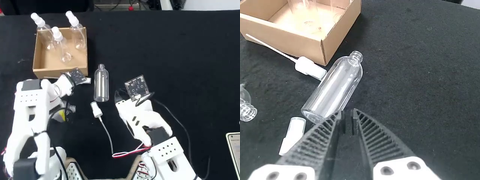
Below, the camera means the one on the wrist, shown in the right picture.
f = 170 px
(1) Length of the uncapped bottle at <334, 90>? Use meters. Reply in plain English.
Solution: Taking its longest dimension, the uncapped bottle at <334, 90> measures about 0.109 m.
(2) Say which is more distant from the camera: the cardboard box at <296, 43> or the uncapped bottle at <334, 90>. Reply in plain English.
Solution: Ranking the cardboard box at <296, 43> and the uncapped bottle at <334, 90> by depth, the farther comes out as the cardboard box.
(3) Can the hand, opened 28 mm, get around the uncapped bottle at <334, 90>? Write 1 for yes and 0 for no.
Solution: 0
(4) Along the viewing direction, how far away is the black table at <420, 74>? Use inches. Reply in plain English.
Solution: The estimated depth of the black table at <420, 74> from the camera is 9.7 in.
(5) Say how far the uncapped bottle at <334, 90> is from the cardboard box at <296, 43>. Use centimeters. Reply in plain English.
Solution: From the uncapped bottle at <334, 90> to the cardboard box at <296, 43> it is 9.5 cm.
